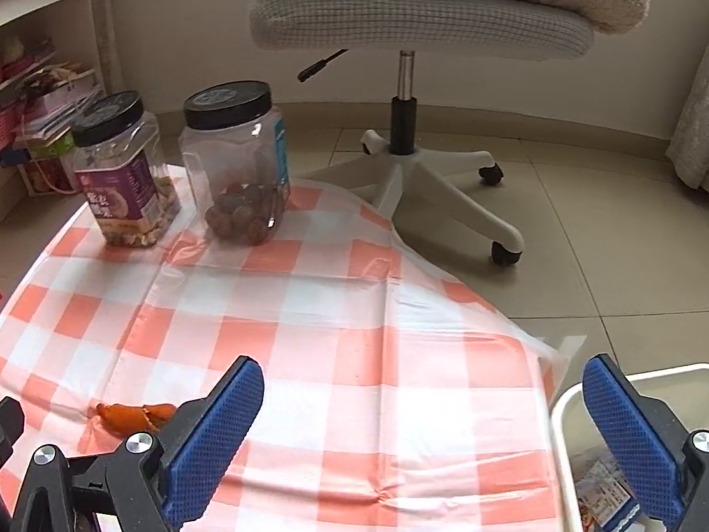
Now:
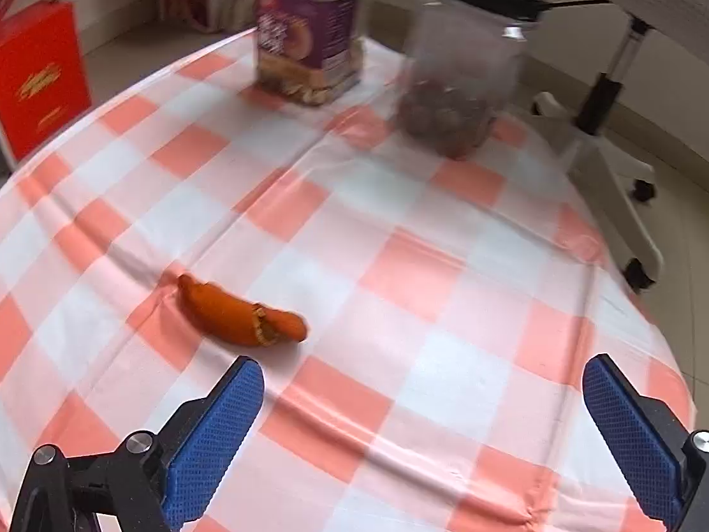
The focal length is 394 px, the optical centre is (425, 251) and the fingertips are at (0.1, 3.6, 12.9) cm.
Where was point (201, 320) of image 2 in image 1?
[118, 430]
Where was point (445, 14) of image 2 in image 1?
[201, 142]
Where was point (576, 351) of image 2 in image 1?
[382, 355]
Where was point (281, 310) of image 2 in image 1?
[158, 404]
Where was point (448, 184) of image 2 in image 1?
[256, 267]
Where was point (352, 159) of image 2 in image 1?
[184, 277]
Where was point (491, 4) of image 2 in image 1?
[225, 119]
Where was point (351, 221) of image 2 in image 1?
[193, 324]
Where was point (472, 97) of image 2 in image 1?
[260, 186]
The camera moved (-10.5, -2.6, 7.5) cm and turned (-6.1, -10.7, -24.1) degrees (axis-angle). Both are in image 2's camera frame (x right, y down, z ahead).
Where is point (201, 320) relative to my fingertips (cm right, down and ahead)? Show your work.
Match in image 1: (118, 430)
Lens distortion: too large to triangulate
Estimated depth ≈ 20.0 cm
Right of the camera ≈ -13.1 cm
Down from the camera ≈ 4.0 cm
Offset = (right, down, depth) - fingertips = (-13.1, 4.0, 20.0) - (0.1, 3.6, 12.9) = (-13.2, 0.4, 7.1) cm
Between the fingers? no
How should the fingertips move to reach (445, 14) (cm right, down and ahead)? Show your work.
Match in image 1: (201, 142)
Lens distortion: too large to triangulate
Estimated depth ≈ 26.6 cm
Right of the camera ≈ 1.5 cm
Down from the camera ≈ -18.4 cm
Offset = (right, down, depth) - fingertips = (1.5, -18.4, 26.6) - (0.1, 3.6, 12.9) = (1.4, -22.0, 13.7) cm
Between the fingers? no
